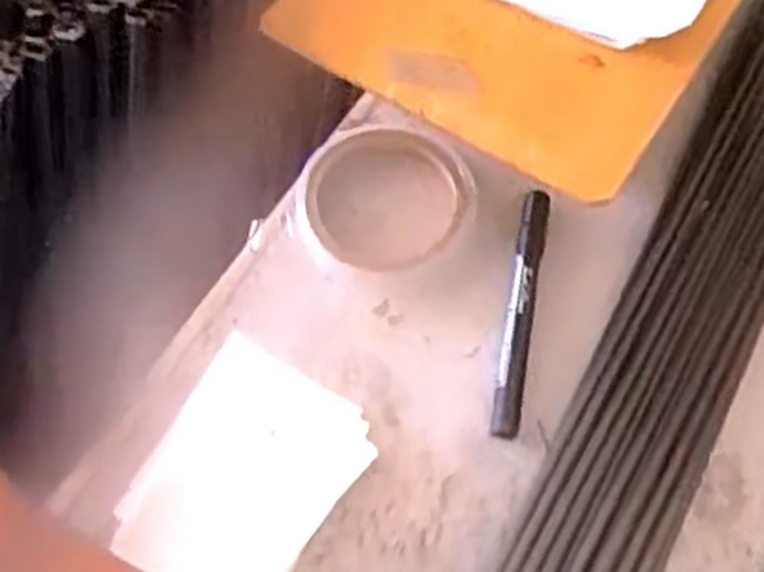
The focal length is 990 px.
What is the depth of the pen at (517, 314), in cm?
51.7
